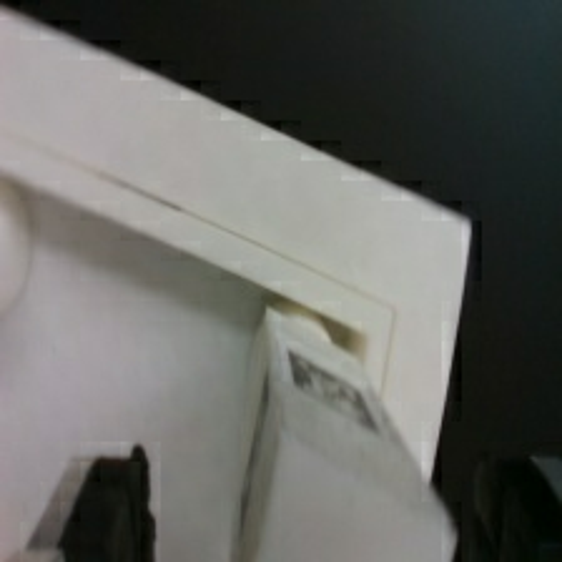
### Find the depth of point <274, 442>. Round it.
Around 0.07 meters.

### Looking at this photo, what's the depth of point <126, 58>? Round it.
About 0.14 meters.

### How far into the scene is point <397, 209>, counting from the camera? Round it.
0.13 meters or so.

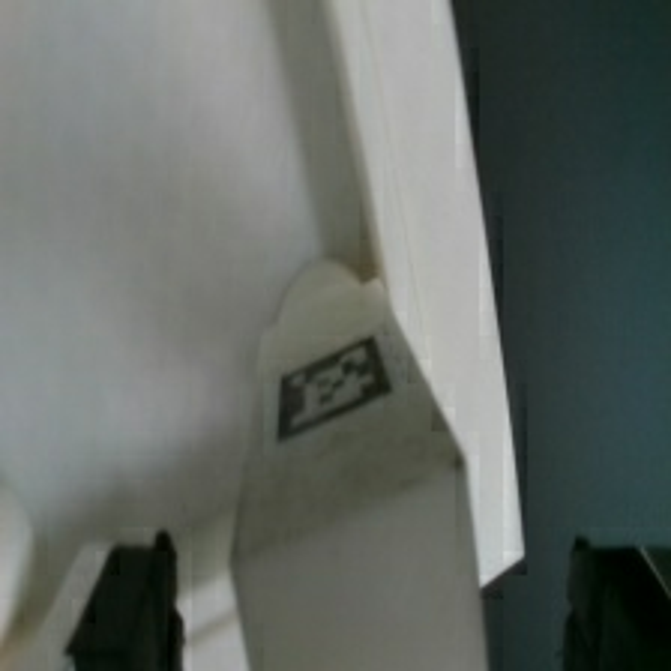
### Find the depth of point <190, 369>. Round it.
Around 0.15 meters.

### Looking at this photo, what's the depth of point <274, 241>? Round it.
About 0.15 meters.

### How far into the scene is point <139, 142>, counting from the camera? Round it.
0.14 meters or so.

